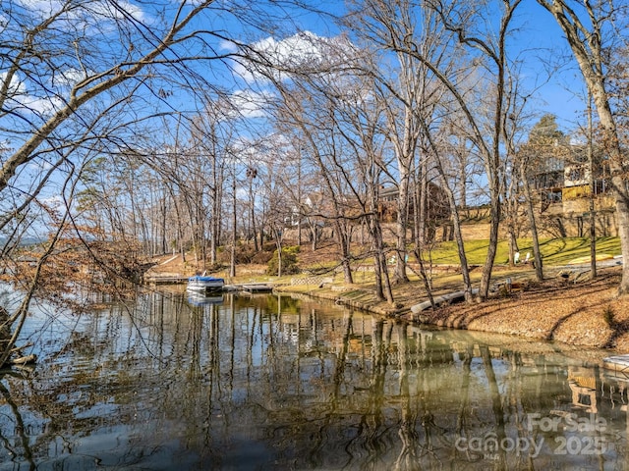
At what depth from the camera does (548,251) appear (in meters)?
29.1

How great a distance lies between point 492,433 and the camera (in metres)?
5.93

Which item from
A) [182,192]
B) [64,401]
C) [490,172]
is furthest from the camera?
[490,172]

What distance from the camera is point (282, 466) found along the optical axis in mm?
5113

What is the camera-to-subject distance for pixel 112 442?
19.1 feet

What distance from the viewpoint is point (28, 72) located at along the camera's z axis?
2510 mm

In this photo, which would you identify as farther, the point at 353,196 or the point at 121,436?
the point at 353,196

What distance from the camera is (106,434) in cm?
610

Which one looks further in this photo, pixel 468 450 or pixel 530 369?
pixel 530 369

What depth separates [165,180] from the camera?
342 centimetres

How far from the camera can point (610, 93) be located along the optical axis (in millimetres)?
11250

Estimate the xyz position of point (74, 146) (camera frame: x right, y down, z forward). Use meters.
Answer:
(-1.64, -0.61, 3.10)

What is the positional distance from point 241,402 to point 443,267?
21971mm

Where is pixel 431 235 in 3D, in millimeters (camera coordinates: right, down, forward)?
(9855, -41, 38094)

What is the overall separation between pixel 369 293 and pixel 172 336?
36.6ft

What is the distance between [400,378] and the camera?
891 cm

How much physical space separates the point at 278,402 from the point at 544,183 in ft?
121

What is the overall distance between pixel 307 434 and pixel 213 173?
3980mm

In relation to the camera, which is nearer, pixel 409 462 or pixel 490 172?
pixel 409 462

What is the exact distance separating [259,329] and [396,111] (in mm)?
11273

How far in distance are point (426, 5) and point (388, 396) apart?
9.58 meters

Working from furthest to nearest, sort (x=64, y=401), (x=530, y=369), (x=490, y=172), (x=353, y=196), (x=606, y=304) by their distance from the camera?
(x=353, y=196)
(x=490, y=172)
(x=606, y=304)
(x=530, y=369)
(x=64, y=401)

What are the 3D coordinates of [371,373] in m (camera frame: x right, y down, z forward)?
(1.18, 2.84, 9.34)
